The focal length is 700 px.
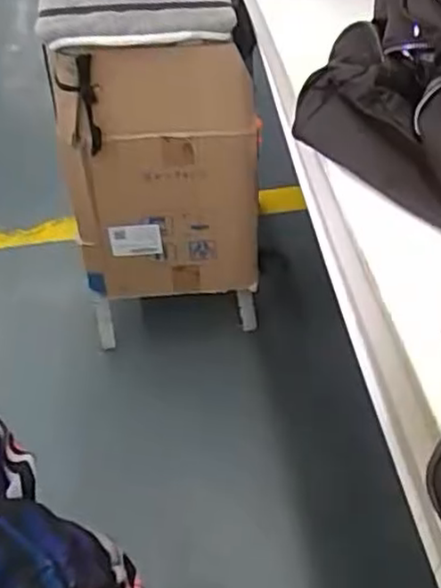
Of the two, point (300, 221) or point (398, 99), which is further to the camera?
point (300, 221)

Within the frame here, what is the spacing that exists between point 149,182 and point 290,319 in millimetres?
364

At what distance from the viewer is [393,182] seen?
50.7cm

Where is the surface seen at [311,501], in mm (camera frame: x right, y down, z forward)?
(157, 353, 1203)

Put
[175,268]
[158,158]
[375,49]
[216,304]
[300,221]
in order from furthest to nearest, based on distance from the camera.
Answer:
[300,221] > [216,304] > [175,268] > [158,158] > [375,49]

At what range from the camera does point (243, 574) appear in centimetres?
121.7

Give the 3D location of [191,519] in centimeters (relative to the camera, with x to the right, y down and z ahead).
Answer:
(-5.0, 40.2, 128.0)

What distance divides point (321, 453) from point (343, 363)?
162mm

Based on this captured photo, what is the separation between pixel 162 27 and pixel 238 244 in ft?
1.20

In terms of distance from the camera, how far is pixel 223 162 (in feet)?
3.39

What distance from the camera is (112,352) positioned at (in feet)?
4.36

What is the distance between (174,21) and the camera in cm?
91.6

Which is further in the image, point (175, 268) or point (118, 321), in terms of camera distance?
point (118, 321)

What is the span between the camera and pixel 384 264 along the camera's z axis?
535mm

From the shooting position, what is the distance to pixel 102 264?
1.15m

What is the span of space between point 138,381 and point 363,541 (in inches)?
19.30

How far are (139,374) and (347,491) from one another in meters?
0.43

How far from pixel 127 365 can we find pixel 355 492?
1.544 feet

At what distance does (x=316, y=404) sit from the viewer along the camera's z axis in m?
1.21

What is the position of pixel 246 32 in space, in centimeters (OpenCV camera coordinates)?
(3.6, -36.9, 96.3)

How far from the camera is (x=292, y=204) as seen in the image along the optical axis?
1668 millimetres

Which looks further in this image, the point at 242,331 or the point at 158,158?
the point at 242,331

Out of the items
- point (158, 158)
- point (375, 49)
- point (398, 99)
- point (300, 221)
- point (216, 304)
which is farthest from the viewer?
point (300, 221)
